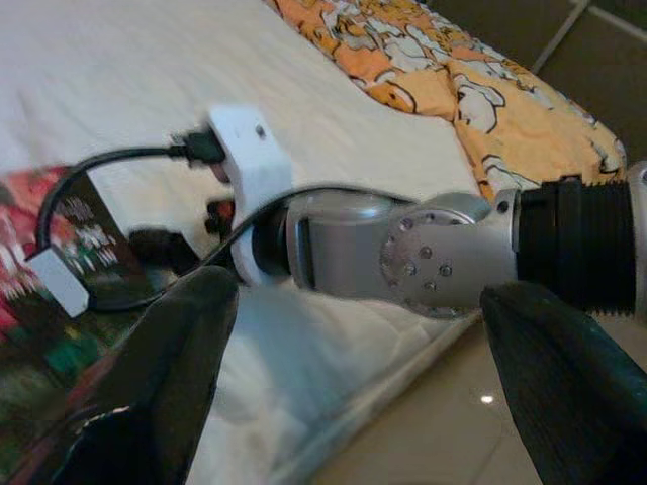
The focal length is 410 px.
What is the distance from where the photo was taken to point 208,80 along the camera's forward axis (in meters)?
0.504

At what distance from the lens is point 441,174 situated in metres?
0.595

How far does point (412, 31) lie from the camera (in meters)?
0.930

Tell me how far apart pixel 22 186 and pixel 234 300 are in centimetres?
25.3

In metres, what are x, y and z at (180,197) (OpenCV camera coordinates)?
(-0.122, -0.038, 0.344)

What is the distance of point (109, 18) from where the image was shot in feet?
1.673

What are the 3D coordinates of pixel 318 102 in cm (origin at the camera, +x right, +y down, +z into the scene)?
(-1.1, -20.0, 58.4)

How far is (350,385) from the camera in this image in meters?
0.335

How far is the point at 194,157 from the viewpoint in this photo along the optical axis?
239 mm

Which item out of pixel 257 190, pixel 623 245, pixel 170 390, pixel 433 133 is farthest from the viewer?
pixel 433 133

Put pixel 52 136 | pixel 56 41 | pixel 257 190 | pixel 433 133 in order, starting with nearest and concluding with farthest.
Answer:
pixel 257 190, pixel 52 136, pixel 56 41, pixel 433 133

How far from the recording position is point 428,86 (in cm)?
76.4

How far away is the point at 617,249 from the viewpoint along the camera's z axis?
151 mm

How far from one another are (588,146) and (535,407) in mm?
954

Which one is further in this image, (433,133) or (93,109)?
(433,133)

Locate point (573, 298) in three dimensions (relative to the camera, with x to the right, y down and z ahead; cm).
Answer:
(9.7, 2.2, 16.2)

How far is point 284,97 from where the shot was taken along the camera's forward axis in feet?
1.804

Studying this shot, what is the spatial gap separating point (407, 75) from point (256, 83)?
0.343 metres

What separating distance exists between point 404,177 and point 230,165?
33.9 cm

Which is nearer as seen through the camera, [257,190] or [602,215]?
[602,215]

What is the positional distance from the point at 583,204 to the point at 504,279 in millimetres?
42

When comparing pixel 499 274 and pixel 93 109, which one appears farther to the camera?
pixel 93 109

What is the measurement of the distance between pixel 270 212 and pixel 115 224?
116 mm
